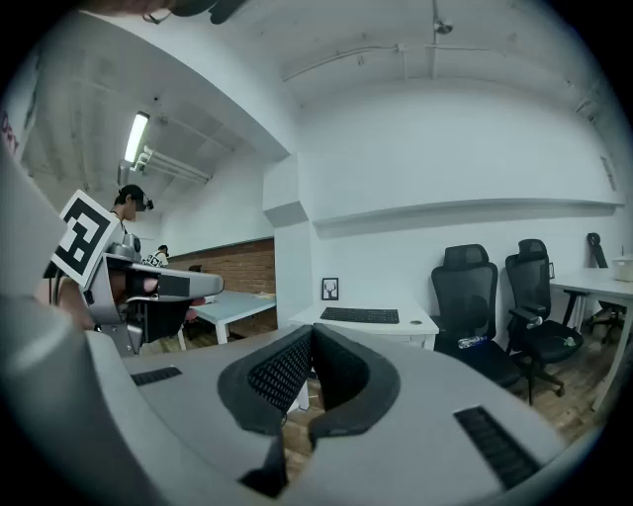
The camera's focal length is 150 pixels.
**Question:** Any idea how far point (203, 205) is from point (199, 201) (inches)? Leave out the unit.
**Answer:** 10.6

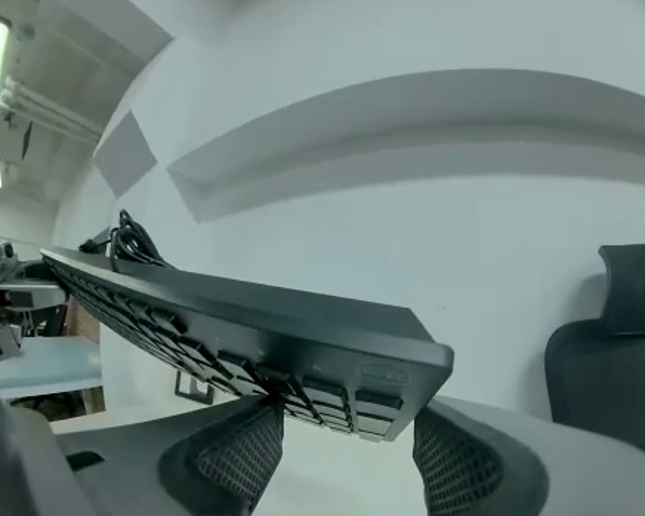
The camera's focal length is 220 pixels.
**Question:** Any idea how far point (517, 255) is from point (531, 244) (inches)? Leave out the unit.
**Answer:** 1.7

